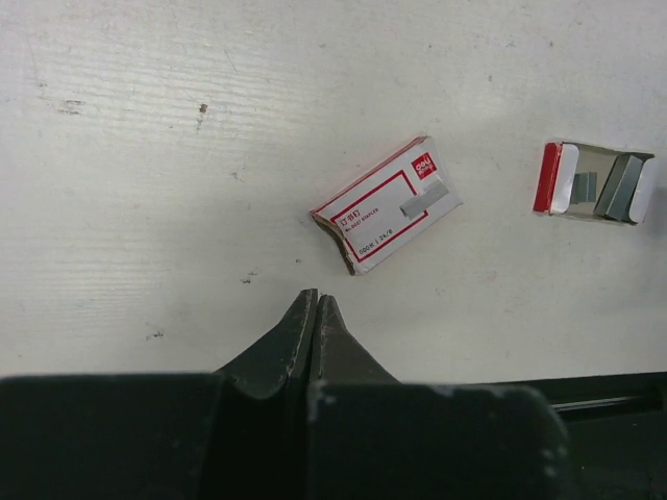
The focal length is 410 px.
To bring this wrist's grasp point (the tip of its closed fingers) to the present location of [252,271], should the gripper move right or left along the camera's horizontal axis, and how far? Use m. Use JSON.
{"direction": "left", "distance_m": 0.033}

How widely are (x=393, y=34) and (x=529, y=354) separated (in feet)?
0.66

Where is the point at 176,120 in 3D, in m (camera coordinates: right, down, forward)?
(-0.068, -0.059, 0.179)

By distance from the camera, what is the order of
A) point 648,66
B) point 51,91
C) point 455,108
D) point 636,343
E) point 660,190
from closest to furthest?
point 51,91 < point 455,108 < point 648,66 < point 660,190 < point 636,343

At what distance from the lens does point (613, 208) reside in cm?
23.4

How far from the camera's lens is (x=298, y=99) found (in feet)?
0.62

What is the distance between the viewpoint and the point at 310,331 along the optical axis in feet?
0.34

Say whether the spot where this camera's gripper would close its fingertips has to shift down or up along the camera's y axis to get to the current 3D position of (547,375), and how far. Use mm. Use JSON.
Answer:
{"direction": "down", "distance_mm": 60}

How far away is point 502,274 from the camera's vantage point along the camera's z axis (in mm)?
235

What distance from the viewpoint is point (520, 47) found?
0.688ft

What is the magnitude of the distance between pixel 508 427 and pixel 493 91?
0.712 ft

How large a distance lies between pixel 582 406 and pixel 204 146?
0.29 m

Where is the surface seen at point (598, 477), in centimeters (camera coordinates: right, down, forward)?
(19.0, 15.9, 28.8)

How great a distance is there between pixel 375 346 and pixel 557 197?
0.13 m

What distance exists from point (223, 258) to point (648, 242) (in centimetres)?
26.0

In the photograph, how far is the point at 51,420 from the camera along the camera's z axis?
1.23 inches

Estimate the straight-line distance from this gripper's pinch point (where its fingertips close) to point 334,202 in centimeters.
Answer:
6.1

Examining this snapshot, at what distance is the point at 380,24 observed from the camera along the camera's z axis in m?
0.19

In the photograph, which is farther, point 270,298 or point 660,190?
point 660,190

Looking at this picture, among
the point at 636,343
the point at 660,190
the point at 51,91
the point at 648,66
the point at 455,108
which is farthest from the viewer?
the point at 636,343

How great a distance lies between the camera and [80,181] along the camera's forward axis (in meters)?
0.17

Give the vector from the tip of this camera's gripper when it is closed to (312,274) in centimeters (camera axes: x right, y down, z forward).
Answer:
(-0.5, -0.7, 5.8)

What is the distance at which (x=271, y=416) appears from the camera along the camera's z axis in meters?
0.05

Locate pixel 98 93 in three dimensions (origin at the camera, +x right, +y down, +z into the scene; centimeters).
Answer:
(-9.7, -6.7, 16.9)

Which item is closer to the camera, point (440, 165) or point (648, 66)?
point (440, 165)

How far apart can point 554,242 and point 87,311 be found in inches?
9.90

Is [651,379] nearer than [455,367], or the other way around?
[455,367]
